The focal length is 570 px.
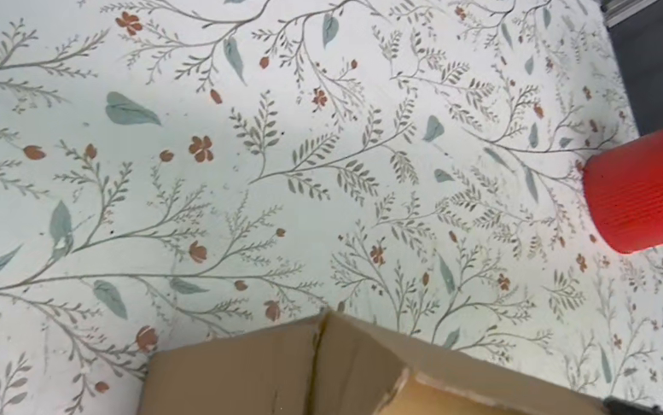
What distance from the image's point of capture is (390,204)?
430 millimetres

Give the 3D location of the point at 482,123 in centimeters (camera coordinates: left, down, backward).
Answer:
(-13.9, -7.2, -53.2)

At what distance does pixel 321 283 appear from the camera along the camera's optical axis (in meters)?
0.372

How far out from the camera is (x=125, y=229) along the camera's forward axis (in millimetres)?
304

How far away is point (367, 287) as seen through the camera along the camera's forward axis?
39.5 cm

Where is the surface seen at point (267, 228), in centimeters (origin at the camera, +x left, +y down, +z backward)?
(4.0, 1.2, -35.9)

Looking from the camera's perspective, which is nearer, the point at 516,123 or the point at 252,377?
the point at 252,377

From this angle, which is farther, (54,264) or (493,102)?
(493,102)

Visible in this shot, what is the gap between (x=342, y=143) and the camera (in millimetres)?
419

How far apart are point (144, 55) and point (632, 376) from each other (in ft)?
1.705

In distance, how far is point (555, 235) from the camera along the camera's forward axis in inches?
21.77

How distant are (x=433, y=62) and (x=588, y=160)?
0.233m

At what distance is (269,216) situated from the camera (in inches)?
14.27

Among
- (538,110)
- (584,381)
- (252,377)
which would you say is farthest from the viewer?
(538,110)

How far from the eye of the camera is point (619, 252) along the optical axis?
2.014 ft

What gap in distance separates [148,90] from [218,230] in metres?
0.088

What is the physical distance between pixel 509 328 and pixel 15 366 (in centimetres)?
36.1

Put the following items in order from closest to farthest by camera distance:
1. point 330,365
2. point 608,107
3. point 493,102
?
1. point 330,365
2. point 493,102
3. point 608,107

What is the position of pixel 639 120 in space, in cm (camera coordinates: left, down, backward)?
(-43.2, -11.4, -81.5)

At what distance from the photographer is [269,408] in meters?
0.183

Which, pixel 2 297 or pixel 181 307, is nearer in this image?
pixel 2 297

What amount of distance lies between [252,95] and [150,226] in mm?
114

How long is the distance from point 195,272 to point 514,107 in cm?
38.1
